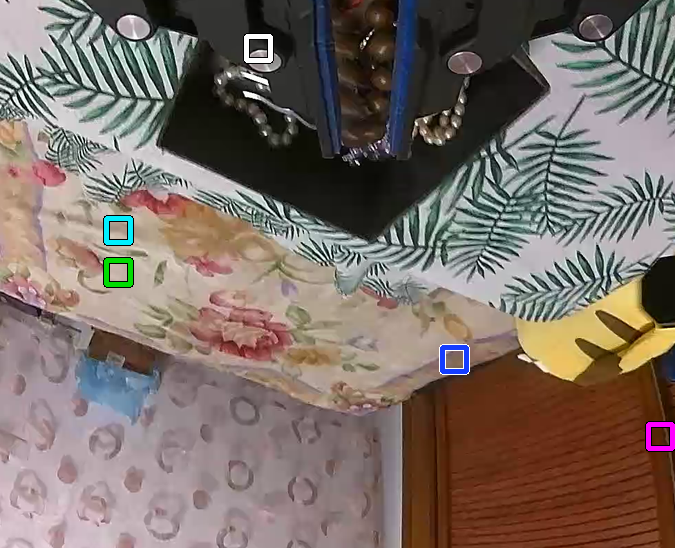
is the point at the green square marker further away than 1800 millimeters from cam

nope

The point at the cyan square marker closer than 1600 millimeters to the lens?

yep

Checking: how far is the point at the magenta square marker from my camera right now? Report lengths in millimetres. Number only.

627

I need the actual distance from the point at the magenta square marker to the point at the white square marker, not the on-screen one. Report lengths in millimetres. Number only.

939

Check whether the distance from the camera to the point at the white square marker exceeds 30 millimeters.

yep

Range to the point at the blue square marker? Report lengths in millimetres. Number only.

1030

